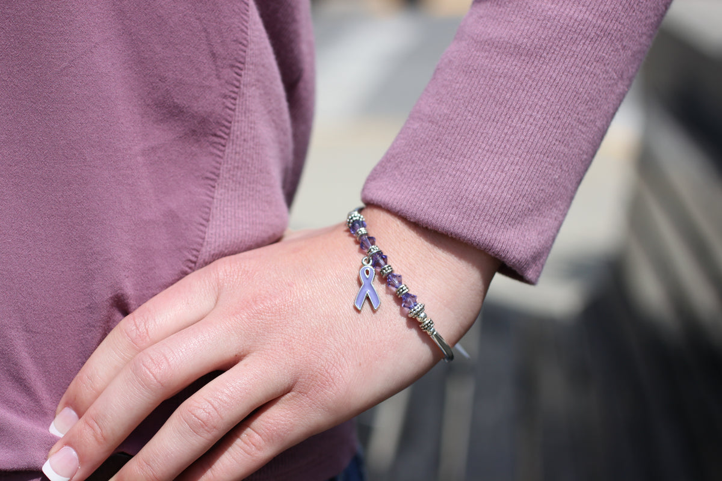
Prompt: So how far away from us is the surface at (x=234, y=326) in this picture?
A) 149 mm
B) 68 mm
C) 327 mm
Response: C) 327 mm

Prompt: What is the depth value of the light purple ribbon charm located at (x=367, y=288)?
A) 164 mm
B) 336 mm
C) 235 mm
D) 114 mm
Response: B) 336 mm

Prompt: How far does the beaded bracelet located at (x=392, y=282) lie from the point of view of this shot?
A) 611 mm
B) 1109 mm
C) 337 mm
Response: C) 337 mm

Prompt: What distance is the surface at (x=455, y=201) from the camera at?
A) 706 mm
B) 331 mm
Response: B) 331 mm

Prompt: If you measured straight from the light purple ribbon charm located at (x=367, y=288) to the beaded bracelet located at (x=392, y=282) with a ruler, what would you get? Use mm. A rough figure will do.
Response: 9 mm

